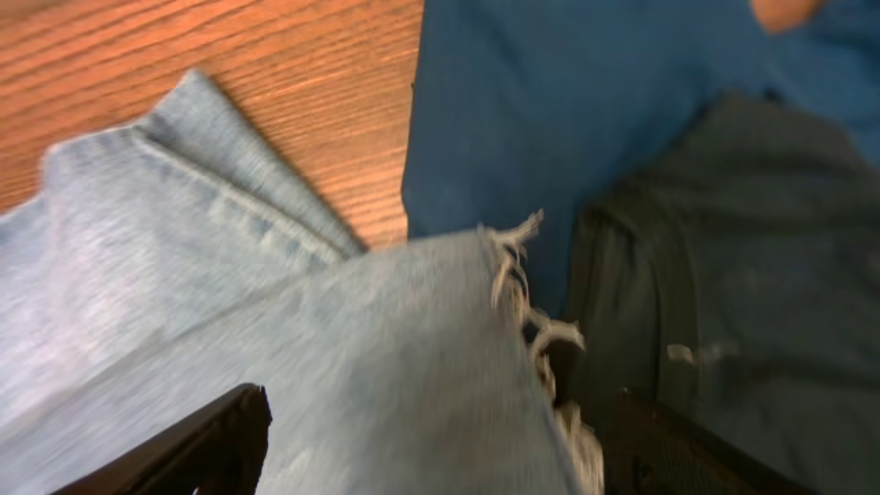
L/R of the blue garment at column 567, row 83 w.r.t. gripper: Right.
L/R of the denim at column 194, row 283 w.r.t. gripper: Left.
TCP approach distance the denim at column 194, row 283: 11.8 centimeters.
the blue garment at column 567, row 83 above/below tool axis (wrist cam): Up 5.5 centimeters.
axial distance tip to the blue garment at column 567, row 83: 13.1 centimeters.
